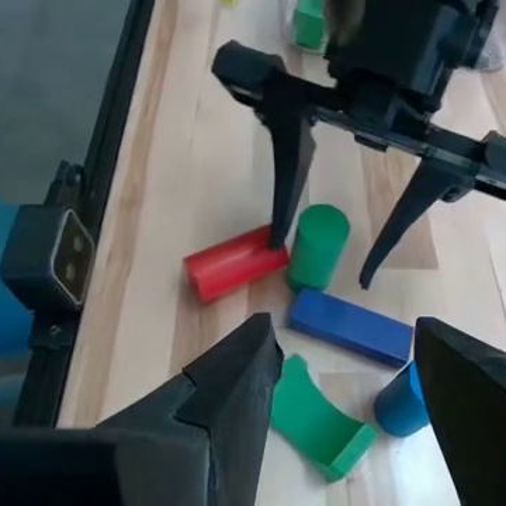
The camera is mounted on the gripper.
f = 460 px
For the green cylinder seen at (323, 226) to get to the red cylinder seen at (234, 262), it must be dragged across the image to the left.
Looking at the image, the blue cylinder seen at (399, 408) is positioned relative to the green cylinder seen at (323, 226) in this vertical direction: down.
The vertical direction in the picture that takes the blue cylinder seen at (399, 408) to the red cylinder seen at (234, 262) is up.
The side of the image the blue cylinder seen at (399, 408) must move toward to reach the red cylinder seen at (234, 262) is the left.
